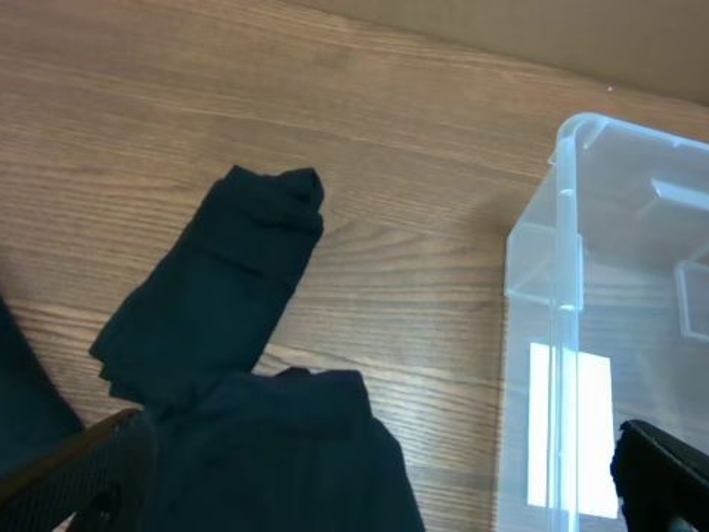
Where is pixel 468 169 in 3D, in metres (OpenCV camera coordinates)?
(0.113, -0.095, 0.466)

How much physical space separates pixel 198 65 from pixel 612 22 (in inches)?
16.86

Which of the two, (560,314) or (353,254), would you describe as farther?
(353,254)

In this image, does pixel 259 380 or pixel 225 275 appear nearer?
pixel 259 380

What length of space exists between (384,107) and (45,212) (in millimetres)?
315

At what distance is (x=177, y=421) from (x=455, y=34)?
0.48 m

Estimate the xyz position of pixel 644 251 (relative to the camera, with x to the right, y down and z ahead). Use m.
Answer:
(0.268, -0.013, 0.426)

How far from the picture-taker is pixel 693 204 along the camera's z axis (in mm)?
358

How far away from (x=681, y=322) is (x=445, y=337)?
229 millimetres

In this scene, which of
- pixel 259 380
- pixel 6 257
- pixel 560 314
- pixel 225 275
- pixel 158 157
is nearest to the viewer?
pixel 560 314

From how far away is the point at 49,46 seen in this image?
18.39 inches

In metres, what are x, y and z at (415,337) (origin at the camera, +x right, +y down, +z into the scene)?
(0.050, 0.058, 0.388)

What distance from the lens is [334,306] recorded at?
39.1 cm

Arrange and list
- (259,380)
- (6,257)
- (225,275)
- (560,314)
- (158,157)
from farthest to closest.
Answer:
(158,157), (6,257), (225,275), (259,380), (560,314)

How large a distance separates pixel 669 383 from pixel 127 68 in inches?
22.48

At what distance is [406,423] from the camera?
35.9cm

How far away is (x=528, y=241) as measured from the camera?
391mm

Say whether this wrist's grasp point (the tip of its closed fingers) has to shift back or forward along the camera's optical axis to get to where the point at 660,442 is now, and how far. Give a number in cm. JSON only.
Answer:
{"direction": "back", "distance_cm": 1.7}

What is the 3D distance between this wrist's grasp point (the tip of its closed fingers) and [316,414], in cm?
23.9

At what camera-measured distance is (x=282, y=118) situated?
1.522 ft

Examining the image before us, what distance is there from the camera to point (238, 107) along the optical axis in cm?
46.3

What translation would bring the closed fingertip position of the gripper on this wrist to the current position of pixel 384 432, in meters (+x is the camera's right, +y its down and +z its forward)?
(0.016, 0.078, 0.227)

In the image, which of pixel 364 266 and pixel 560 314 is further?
pixel 364 266

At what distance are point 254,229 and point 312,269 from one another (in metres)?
0.06

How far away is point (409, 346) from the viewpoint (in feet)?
1.26

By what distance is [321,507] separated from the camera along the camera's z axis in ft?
0.96

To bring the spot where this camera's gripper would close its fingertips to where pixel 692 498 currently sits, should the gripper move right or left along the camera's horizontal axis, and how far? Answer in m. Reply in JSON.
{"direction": "right", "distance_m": 0.047}
